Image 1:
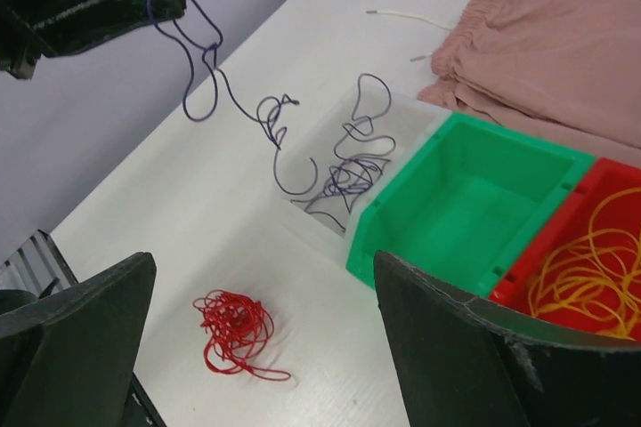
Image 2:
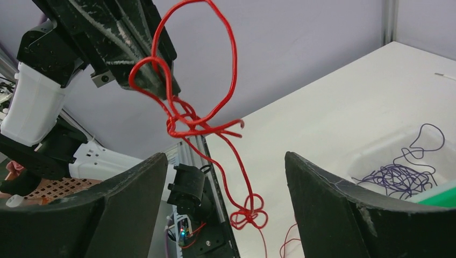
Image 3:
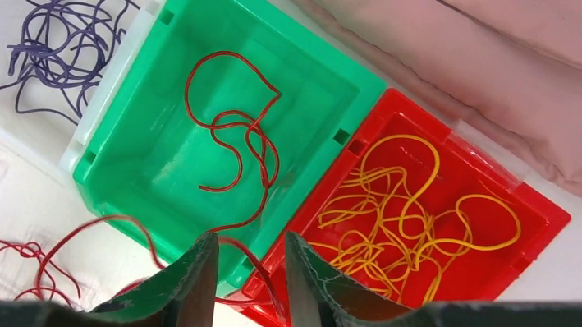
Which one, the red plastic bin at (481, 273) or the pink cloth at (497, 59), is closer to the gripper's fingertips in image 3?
red plastic bin
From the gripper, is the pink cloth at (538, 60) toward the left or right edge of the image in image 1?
right
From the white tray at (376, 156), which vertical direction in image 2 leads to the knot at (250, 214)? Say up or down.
down
